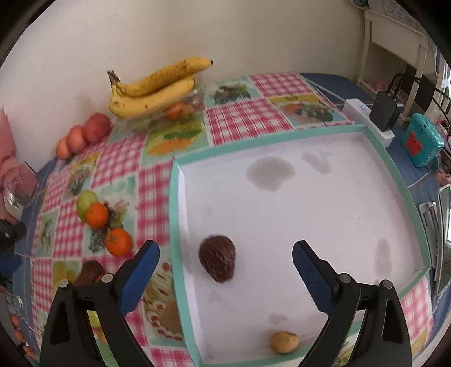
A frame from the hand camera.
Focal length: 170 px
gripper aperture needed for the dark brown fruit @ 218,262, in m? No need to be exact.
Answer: 0.03 metres
